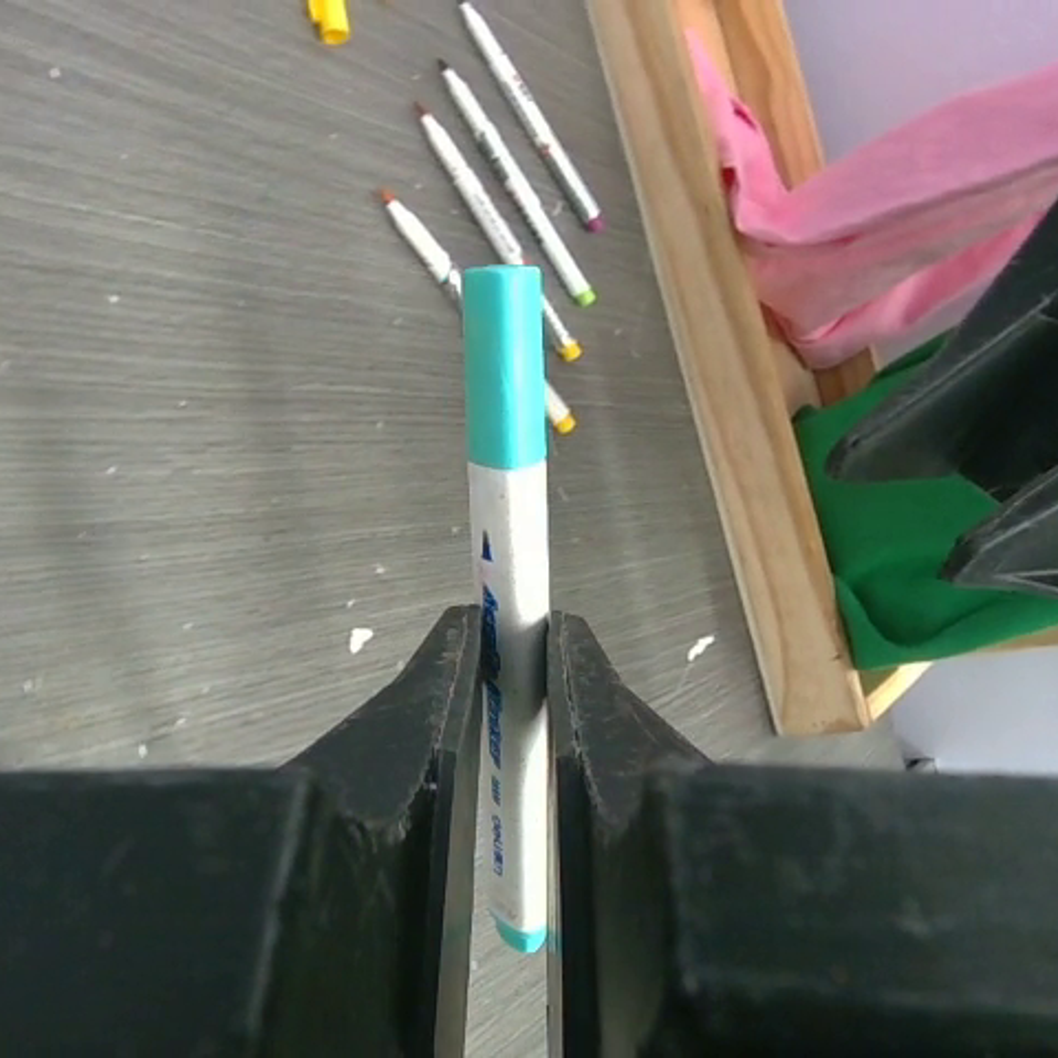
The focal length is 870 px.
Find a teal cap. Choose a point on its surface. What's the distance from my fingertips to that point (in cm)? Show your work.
Where the fingertips would meet: pixel (506, 630), depth ~ 14.9 cm
Teal cap: pixel (505, 386), depth ~ 12.9 cm
Ahead = object depth - fingertip depth = 12.9 - 14.9 = -2.0 cm
Right of the fingertips ~ 0.0 cm
Down from the fingertips ~ -3.9 cm
Total distance = sqrt(ahead**2 + right**2 + down**2) = sqrt((-2.0)**2 + 0.0**2 + (-3.9)**2) = 4.4 cm
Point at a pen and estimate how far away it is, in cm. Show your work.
Pixel: (490, 144)
Edges: (441, 61), (588, 304)
Size in the image = sqrt((588 - 441)**2 + (304 - 61)**2) = 284 px
True size ~ 13.3 cm
Depth = focal length * true size / size in the image = 870 * 13.3 / 284 = 40.7 cm
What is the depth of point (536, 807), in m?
0.151
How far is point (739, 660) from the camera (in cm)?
50.1
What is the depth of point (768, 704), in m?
0.516
